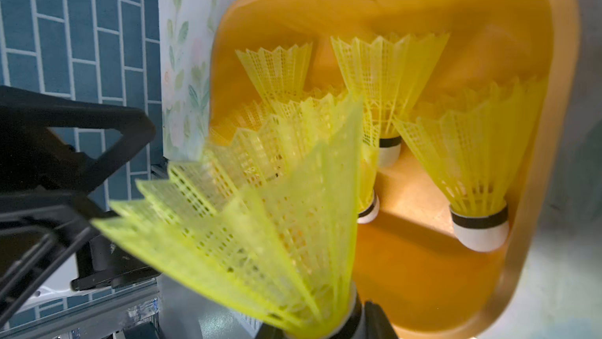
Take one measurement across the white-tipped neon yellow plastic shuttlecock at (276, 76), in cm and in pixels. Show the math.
Physical size ≈ 3.9 cm
Opposite edges: (274, 49), (279, 100)
Size in pixels = √((279 - 274)² + (100 - 49)²) = 51 px
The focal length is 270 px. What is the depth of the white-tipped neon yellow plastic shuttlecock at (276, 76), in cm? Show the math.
Distance from the camera = focal length · physical size / size in pixels = 270 · 3.9 / 51 = 20.6 cm
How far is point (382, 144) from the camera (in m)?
0.175
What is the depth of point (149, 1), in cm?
59.2
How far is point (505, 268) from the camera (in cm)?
9.3
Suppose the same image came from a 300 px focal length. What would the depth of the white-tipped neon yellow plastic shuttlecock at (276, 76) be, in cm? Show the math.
Distance from the camera = focal length · physical size / size in pixels = 300 · 3.9 / 51 = 22.9 cm
